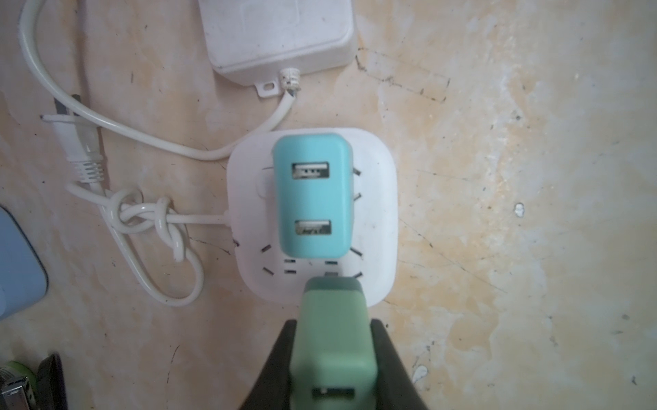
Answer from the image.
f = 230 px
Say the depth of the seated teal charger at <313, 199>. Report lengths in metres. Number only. 0.077
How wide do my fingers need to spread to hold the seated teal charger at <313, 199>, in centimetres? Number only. 2.6
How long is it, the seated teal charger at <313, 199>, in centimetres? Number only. 3.9
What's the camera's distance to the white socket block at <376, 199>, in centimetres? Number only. 12.0
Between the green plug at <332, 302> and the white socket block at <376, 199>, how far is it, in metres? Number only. 0.054
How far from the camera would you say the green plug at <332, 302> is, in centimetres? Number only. 8.6
